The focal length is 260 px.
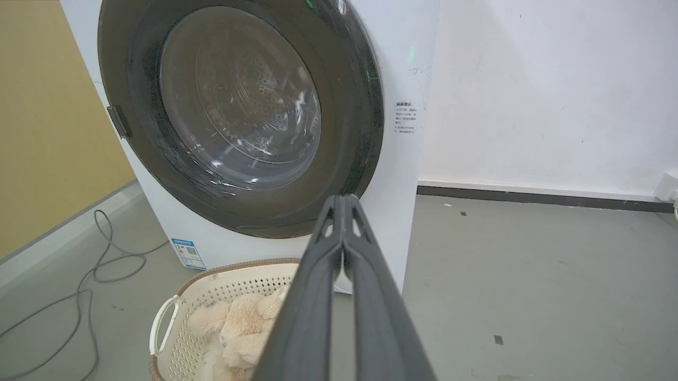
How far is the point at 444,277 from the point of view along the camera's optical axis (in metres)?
0.708

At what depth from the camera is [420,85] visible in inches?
13.89

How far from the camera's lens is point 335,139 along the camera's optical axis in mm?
401

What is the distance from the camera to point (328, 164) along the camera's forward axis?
0.429m

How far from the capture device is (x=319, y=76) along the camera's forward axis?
14.21 inches

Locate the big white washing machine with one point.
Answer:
(408, 69)

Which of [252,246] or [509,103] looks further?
[509,103]

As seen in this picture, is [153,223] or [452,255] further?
[153,223]

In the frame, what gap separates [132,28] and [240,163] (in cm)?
27.6

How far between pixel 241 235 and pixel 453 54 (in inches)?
29.63

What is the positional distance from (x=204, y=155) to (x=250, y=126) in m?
0.118

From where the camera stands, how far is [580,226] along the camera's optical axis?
83.3cm

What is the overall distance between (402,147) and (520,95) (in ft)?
1.959

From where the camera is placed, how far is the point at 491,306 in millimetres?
626

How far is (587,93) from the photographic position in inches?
27.88

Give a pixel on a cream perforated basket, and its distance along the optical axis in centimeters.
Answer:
(175, 317), 48.1 centimeters

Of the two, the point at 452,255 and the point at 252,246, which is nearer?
the point at 252,246

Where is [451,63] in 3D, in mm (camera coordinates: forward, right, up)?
(740, 330, 371)

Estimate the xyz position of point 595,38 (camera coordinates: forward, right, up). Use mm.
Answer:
(636, 681, 403)
